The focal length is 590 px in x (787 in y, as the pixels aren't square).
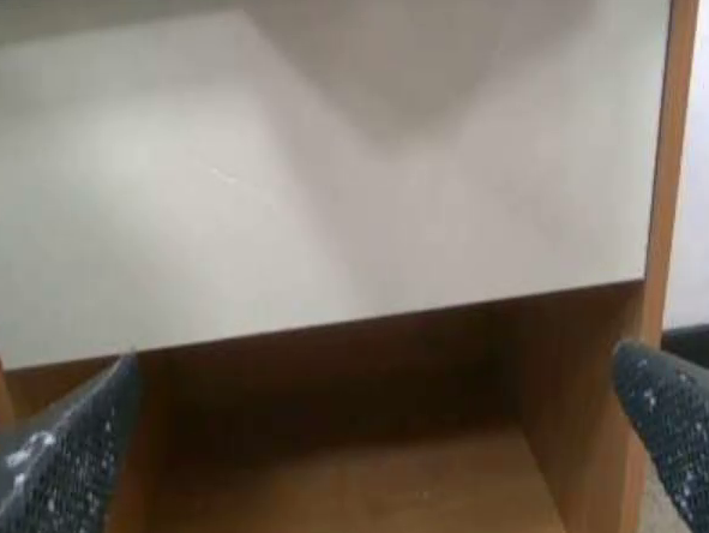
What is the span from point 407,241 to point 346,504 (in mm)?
274

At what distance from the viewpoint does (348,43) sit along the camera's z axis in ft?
0.954

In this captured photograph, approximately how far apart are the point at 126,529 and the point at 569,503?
370 millimetres

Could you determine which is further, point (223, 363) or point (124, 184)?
point (223, 363)

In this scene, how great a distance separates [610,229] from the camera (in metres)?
0.332

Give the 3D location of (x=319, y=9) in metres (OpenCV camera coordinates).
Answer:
(-0.017, -0.092, 0.284)

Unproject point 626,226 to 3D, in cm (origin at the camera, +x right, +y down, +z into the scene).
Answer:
(15.2, -1.6, 33.2)

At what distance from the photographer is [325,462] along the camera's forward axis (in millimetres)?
575

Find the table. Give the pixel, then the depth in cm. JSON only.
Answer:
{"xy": [294, 117], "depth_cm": 29.9}

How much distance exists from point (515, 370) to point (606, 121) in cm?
32.3

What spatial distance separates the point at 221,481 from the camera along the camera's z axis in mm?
563

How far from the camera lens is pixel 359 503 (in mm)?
531

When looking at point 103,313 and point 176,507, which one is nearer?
point 103,313

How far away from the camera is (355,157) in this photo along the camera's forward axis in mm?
308

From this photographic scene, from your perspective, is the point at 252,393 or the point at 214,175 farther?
the point at 252,393

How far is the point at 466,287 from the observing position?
0.336 meters

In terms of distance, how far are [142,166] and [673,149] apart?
280 millimetres

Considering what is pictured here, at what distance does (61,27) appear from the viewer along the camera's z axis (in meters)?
0.276
